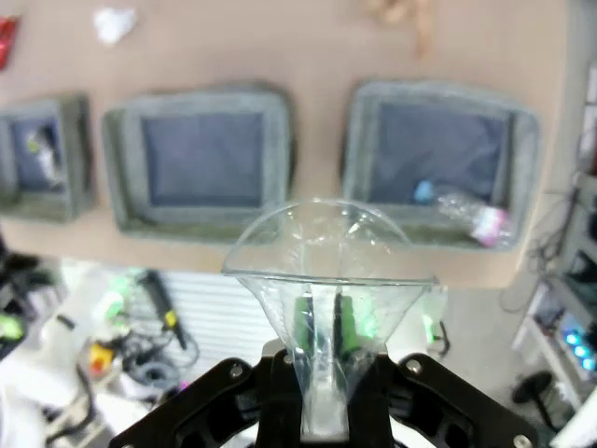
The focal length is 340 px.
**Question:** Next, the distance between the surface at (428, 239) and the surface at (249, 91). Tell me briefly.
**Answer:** Approximately 13.8 inches.

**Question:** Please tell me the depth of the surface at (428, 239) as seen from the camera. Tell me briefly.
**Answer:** Maybe 19.5 inches.

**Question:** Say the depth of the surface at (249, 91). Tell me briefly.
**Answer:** 18.8 inches from the camera.

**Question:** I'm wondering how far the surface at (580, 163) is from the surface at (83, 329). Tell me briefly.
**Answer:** Around 84.7 inches, point to point.

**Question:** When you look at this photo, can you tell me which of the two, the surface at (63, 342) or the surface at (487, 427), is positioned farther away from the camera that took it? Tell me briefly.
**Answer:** The surface at (63, 342) is the farther one.

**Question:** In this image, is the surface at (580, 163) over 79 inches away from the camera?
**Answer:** no

